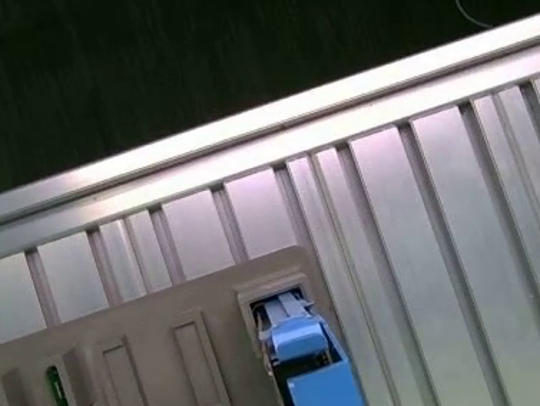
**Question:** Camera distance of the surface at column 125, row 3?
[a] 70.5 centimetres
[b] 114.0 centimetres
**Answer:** b

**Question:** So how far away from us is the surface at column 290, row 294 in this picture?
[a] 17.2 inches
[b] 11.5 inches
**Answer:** b

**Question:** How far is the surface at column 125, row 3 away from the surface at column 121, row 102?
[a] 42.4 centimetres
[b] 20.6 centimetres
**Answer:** b

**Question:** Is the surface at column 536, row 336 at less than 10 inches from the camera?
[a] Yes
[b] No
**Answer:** b

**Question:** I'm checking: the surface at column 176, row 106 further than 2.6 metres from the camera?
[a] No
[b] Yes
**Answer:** a

